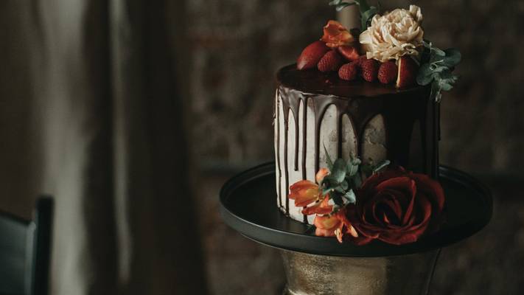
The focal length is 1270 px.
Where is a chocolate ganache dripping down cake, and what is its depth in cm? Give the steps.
Position in the image: (348, 126)
Endpoints: (275, 130), (438, 122)
Span in the image = √((438 - 275)² + (130 - 122)²) = 163 px
True span ≈ 15.0 cm
Distance from the camera = focal length × true span / span in the image = 1270 × 15.0 / 163 = 116.9 cm
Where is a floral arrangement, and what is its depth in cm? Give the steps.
Position in the image: (369, 201)
Endpoints: (288, 195), (441, 209)
Span in the image = √((441 - 288)² + (209 - 195)²) = 154 px
True span ≈ 13.6 cm
Distance from the camera = focal length × true span / span in the image = 1270 × 13.6 / 154 = 112.2 cm
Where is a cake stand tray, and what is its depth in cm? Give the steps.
Position in the image: (301, 237)
Endpoints: (222, 215), (489, 217)
Span in the image = √((489 - 222)² + (217 - 215)²) = 267 px
True span ≈ 25.4 cm
Distance from the camera = focal length × true span / span in the image = 1270 × 25.4 / 267 = 120.8 cm
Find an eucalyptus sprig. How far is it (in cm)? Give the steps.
Position in the image: (346, 178)
Endpoints: (322, 195), (389, 161)
Span in the image = √((389 - 322)² + (195 - 161)²) = 75 px
True span ≈ 6.7 cm
Distance from the camera = focal length × true span / span in the image = 1270 × 6.7 / 75 = 113.5 cm
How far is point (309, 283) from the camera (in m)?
1.206
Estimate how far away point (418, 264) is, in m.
1.192
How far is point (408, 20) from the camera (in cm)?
116.7
